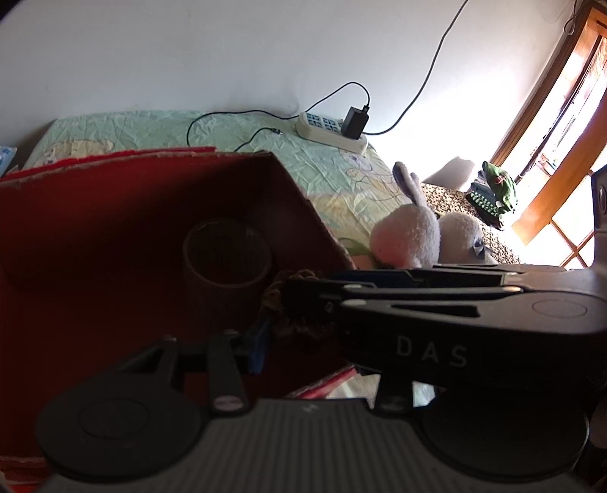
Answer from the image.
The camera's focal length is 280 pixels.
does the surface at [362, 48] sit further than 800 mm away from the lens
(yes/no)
No
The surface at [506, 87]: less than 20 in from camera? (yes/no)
No
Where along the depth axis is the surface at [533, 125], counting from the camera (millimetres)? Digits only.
1014
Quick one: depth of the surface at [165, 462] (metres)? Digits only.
0.038
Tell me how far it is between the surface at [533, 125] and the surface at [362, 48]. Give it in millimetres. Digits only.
1123
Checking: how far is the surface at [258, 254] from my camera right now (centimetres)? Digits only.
27.4
